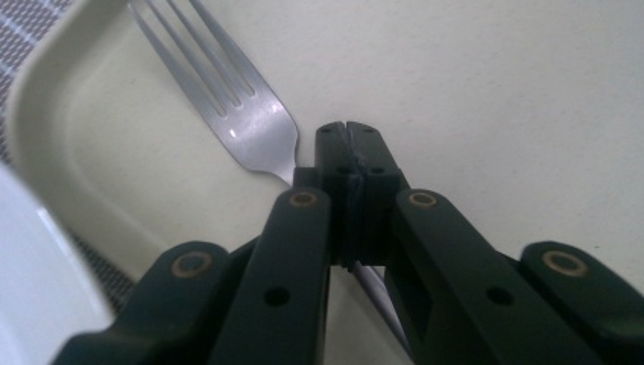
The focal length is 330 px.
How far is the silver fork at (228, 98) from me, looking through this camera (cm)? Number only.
11.2

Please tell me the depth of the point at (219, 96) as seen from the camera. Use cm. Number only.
11.2

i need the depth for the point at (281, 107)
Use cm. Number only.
11.2

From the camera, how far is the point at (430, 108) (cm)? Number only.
11.3

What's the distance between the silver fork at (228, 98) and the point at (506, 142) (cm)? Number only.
9.7

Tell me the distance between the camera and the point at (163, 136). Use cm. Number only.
11.1

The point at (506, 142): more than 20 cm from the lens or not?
No

